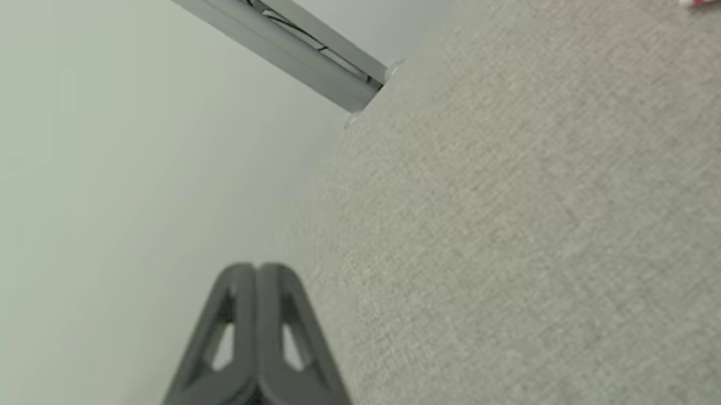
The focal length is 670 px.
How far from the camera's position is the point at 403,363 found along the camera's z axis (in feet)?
0.852

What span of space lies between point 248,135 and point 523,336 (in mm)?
566

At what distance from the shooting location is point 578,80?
26.7cm

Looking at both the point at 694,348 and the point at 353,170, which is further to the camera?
the point at 353,170

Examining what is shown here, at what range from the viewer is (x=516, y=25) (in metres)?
0.330

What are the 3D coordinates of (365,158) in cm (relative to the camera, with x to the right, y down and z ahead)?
(0.1, -2.6, 39.2)

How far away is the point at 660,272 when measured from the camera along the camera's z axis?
0.198 meters

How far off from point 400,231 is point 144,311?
65.9 centimetres

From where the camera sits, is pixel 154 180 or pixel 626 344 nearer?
pixel 626 344

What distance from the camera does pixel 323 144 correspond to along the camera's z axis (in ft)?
2.515

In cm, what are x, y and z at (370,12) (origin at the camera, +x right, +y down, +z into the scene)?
(0.7, -19.2, 69.5)

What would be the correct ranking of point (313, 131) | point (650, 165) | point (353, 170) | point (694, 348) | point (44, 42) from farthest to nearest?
point (313, 131) → point (44, 42) → point (353, 170) → point (650, 165) → point (694, 348)

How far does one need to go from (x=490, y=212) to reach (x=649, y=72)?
71 mm

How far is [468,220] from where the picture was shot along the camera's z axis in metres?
0.274

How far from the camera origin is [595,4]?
0.285 m

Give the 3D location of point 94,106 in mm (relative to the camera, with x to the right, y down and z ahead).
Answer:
(-288, -106, 701)

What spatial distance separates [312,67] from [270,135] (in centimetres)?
9.0

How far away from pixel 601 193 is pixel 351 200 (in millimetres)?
165

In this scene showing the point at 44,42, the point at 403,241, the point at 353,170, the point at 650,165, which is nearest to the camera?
the point at 650,165

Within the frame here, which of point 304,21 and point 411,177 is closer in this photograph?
point 411,177

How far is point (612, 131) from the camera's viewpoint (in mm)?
239

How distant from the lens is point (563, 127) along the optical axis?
0.260 metres

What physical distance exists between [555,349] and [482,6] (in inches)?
8.92
